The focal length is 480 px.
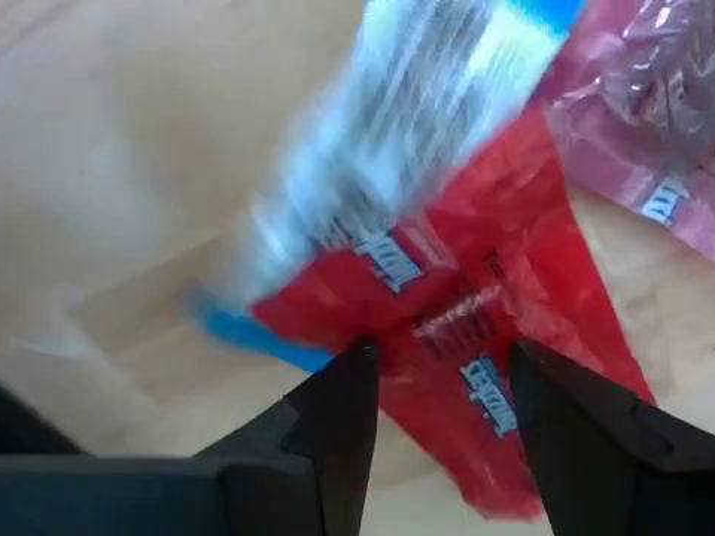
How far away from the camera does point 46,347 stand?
0.121m

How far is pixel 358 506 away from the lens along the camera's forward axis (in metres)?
0.083

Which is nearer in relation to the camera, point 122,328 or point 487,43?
point 487,43

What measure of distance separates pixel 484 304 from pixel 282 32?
0.063 meters

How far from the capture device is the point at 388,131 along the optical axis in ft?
0.282

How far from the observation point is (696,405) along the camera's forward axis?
0.126 metres

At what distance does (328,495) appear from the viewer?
0.209ft

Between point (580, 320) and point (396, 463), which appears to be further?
point (396, 463)

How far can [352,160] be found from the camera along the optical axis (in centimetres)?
9.0

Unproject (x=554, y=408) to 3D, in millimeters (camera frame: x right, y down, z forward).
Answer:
(33, 24, 78)

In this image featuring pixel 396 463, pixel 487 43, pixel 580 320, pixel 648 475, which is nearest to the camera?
pixel 648 475

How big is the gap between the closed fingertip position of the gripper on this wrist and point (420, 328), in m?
0.011

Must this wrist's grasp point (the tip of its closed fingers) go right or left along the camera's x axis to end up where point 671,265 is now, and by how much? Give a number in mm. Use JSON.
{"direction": "right", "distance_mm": 50}

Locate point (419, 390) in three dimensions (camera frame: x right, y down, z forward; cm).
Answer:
(1.4, 2.8, 11.1)

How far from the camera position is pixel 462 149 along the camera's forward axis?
0.085 m

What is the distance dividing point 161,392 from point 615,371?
0.112 meters

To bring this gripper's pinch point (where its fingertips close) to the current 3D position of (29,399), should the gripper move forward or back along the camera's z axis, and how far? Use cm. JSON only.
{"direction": "forward", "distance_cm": 2.3}

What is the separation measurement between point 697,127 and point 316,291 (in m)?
0.080

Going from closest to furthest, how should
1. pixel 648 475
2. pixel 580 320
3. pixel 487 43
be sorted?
pixel 648 475 < pixel 487 43 < pixel 580 320

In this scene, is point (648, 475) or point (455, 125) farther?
point (455, 125)

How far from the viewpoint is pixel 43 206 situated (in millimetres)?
101

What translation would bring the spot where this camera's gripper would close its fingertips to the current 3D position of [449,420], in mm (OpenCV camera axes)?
(2, 17, 6)

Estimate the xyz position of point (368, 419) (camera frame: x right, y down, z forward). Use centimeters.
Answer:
(0.2, 2.8, 8.8)

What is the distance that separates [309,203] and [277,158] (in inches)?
0.40

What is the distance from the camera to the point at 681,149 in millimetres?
85

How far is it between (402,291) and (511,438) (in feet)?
0.163

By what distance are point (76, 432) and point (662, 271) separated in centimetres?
15.6
